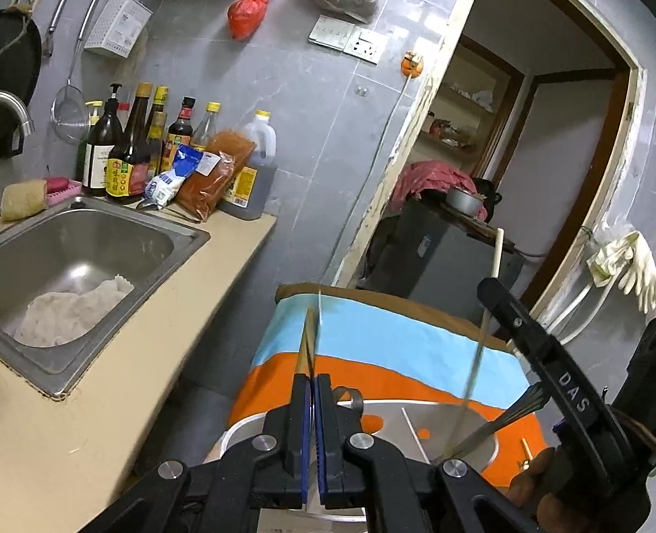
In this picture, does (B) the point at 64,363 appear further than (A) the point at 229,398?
No

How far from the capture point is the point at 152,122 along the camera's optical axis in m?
0.56

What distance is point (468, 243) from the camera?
1.15 metres

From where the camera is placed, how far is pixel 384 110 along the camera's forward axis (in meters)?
0.65

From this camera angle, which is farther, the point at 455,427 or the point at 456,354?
the point at 456,354

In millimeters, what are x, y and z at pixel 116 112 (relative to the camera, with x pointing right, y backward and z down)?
(-487, -517, -392)

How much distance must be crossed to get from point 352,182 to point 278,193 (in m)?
0.18

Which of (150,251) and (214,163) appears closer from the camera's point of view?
(150,251)

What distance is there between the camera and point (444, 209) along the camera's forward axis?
1452 millimetres

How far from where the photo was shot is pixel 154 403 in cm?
21.9

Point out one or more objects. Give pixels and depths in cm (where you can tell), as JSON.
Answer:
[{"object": "white rag", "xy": [70, 308], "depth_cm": 38.2}, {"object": "white utensil holder", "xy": [418, 435], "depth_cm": 19.2}, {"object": "thin wooden chopstick", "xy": [309, 342]}, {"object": "beige worktop", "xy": [51, 430]}, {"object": "steel sink", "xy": [85, 239], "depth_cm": 48.3}]

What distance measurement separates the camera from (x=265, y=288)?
847 millimetres

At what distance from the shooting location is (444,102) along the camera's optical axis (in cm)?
176.5

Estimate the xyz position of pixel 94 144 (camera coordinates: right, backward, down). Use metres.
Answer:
(-0.488, -0.464, -0.285)

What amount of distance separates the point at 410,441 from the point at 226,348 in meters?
0.87

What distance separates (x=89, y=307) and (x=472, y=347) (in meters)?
0.70

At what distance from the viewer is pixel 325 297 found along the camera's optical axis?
19.11 inches

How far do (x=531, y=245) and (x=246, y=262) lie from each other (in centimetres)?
135.4
